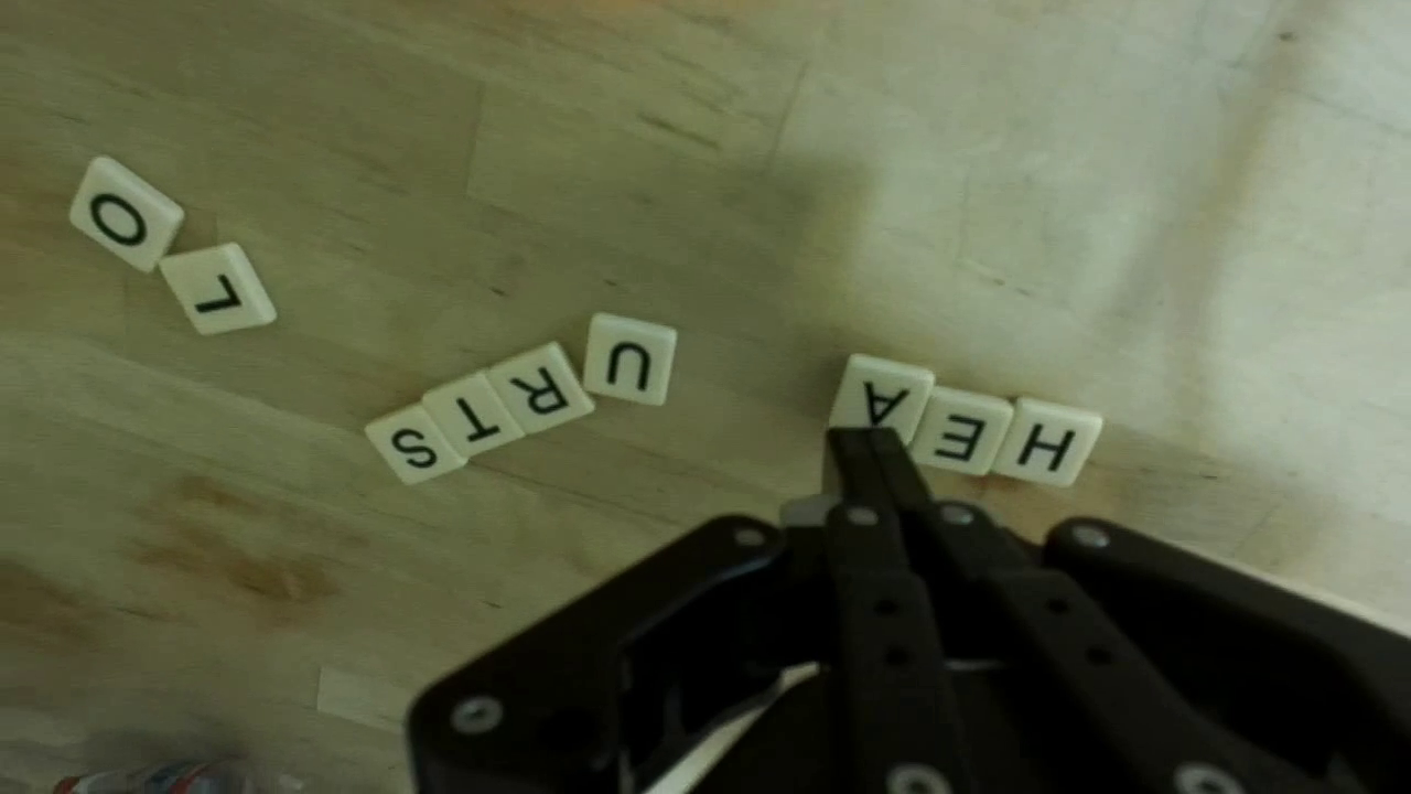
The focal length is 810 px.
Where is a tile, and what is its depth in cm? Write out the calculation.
Location: (885, 386)
Endpoints: (837, 388), (924, 409)
Span in the image = √((924 - 837)² + (409 - 388)²) = 89 px
Actual span ≈ 2.0 cm
Depth = focal length × actual span / span in the image = 810 × 2.0 / 89 = 18.2 cm
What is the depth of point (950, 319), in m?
0.168
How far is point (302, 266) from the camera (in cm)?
17.7
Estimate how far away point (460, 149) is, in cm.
16.0
